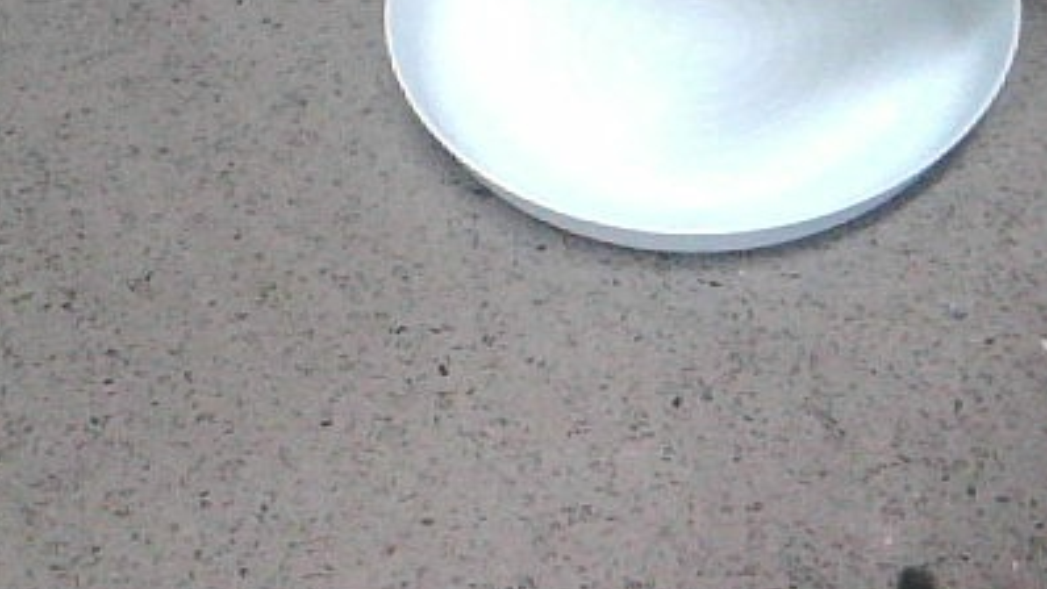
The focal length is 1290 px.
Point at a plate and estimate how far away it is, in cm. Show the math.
Pixel: (690, 40)
Edge pixels: (388, 40), (1016, 40)
Apparent span = 1016 − 388 = 628 px
Actual span ≈ 17.9 cm
Depth = focal length × actual span ÷ apparent span = 1290 × 17.9 ÷ 628 = 36.8 cm
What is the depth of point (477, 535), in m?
0.311
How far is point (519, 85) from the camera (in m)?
0.383
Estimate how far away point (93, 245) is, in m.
0.364
